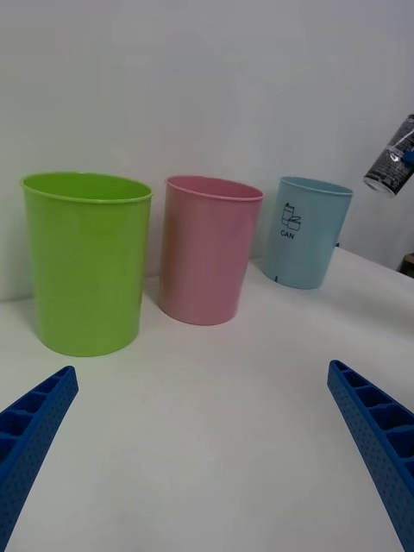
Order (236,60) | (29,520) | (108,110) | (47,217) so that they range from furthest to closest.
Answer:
(236,60)
(108,110)
(47,217)
(29,520)

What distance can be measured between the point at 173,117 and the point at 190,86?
56 millimetres

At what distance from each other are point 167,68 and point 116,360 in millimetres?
443

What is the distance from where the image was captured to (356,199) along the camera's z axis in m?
1.029

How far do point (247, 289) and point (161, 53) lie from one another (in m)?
0.432

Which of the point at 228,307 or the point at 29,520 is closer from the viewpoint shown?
the point at 29,520

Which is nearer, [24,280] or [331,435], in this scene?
[331,435]

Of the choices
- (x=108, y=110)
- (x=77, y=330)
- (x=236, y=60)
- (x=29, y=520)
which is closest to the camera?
(x=29, y=520)

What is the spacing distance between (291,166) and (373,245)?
61.9 centimetres

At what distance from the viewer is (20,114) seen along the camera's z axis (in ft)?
1.432

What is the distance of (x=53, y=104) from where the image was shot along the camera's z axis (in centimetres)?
45.3

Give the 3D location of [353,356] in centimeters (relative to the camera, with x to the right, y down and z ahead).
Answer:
(22.0, 11.7, 50.2)

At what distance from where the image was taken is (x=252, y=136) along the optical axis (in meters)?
0.684

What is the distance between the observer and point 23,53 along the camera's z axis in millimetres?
411

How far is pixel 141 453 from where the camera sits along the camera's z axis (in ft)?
1.082

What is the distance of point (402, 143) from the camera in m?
0.454

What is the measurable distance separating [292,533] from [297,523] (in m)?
0.011

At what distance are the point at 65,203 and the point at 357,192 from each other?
917mm

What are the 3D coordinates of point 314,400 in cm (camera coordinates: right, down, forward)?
(13.4, 15.1, 41.6)

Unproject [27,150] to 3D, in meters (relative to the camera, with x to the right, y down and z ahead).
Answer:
(-0.244, -0.174, 0.460)

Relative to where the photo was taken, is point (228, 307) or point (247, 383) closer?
point (247, 383)

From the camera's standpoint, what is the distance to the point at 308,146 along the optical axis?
0.792m

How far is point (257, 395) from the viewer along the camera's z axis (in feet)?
1.359
